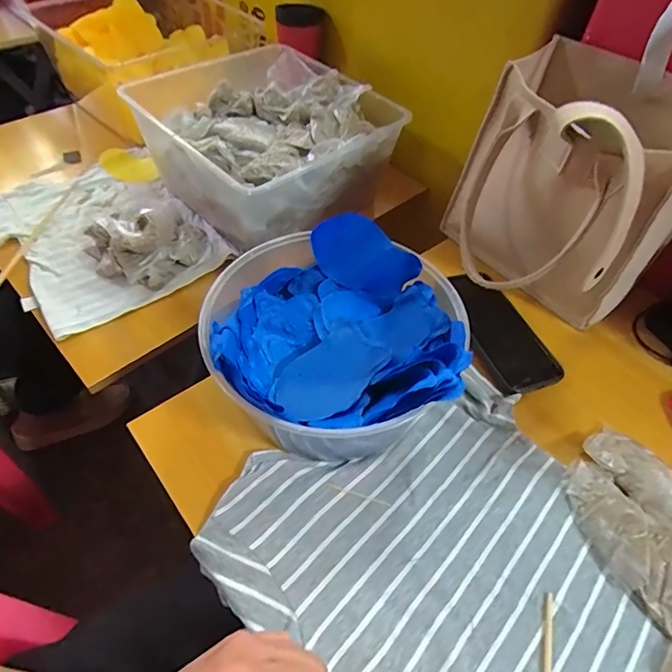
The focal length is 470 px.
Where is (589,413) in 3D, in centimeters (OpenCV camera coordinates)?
(25.9, 7.9, 47.6)

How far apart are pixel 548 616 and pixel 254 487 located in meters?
0.252

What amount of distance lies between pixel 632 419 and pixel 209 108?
0.697 meters

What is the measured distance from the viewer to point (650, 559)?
1.206 ft

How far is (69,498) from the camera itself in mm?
941

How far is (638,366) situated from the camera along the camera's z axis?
522 millimetres

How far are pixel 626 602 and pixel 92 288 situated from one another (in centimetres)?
65.0

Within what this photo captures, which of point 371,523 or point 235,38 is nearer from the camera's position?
point 371,523

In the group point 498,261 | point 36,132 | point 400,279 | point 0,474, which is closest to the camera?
point 400,279

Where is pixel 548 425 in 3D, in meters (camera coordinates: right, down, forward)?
(0.212, 0.089, 0.463)

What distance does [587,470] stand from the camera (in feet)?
1.382

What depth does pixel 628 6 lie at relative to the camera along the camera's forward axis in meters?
0.502

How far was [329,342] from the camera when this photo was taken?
1.429 feet

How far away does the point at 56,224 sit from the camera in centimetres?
65.5

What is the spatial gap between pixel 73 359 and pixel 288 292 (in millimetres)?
298

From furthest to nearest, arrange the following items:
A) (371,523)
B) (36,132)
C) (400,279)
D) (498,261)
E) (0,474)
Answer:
1. (36,132)
2. (0,474)
3. (498,261)
4. (400,279)
5. (371,523)

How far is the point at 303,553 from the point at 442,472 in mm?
142

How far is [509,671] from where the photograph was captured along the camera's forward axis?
335 mm

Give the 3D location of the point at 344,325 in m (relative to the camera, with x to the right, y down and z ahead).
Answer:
(0.008, -0.010, 0.442)

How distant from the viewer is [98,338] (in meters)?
0.580

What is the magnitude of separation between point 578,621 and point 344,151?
54.0cm

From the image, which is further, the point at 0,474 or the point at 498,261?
the point at 0,474

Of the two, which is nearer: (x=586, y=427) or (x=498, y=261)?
(x=586, y=427)
